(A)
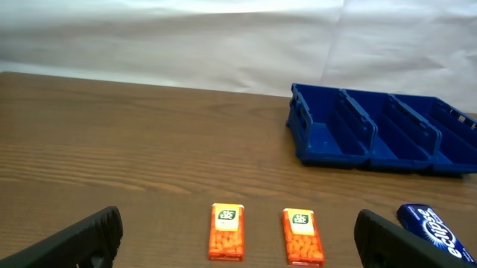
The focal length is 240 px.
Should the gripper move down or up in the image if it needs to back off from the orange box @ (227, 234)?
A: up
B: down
A
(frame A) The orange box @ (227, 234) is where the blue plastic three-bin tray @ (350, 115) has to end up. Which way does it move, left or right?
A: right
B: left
B
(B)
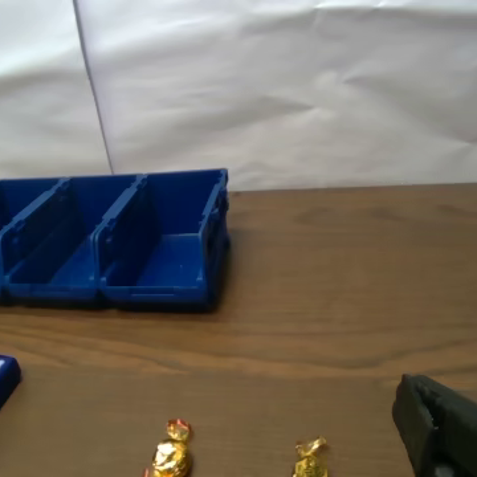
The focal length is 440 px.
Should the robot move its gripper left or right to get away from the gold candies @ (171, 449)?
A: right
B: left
A
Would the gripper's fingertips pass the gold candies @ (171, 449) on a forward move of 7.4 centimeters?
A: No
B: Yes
A
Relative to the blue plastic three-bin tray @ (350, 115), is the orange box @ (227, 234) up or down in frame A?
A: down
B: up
A
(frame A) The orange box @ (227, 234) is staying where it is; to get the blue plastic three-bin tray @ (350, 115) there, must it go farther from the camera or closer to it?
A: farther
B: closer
B
